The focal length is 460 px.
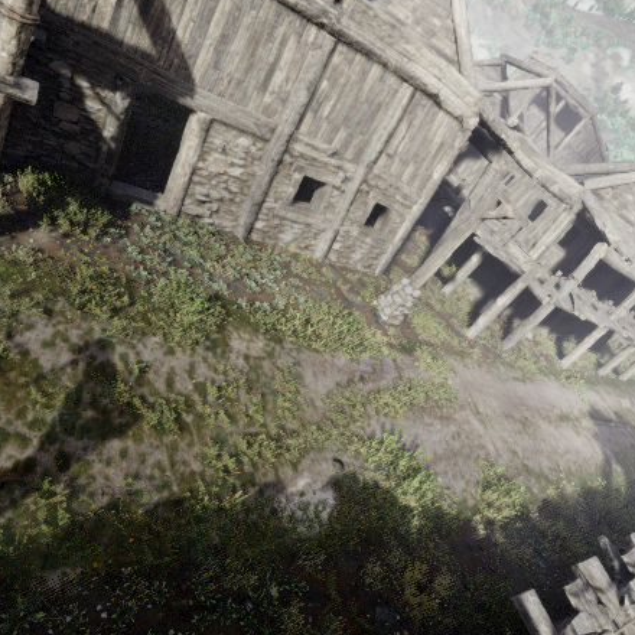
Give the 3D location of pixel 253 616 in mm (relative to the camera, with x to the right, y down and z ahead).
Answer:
(-790, 3838, 6094)

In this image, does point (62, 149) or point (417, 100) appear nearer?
point (62, 149)

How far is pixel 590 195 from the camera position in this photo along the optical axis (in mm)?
15852

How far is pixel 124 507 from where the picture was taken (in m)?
6.05

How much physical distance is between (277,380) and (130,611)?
169 inches

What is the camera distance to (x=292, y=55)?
9422 mm

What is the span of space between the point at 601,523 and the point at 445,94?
12.5 meters

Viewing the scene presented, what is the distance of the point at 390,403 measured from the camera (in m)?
10.4

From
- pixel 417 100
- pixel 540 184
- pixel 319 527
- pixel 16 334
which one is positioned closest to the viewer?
pixel 16 334

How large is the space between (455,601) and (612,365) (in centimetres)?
1908

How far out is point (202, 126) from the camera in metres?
9.73

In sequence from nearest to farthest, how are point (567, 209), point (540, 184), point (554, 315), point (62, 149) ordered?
point (62, 149) < point (567, 209) < point (540, 184) < point (554, 315)

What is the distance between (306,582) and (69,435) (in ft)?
12.5

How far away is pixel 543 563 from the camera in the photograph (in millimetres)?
9879

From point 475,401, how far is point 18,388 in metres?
10.5

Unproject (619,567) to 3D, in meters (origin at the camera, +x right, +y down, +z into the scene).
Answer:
(5.80, 4.79, 8.31)

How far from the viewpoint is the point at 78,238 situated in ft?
29.3

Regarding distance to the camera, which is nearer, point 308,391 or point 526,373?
point 308,391

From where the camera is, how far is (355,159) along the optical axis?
11668 mm

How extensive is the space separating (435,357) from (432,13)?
10215mm

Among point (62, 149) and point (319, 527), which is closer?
point (319, 527)

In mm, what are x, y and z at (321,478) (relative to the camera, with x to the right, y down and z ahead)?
(99, 2722, 7902)

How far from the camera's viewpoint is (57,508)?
5.67m
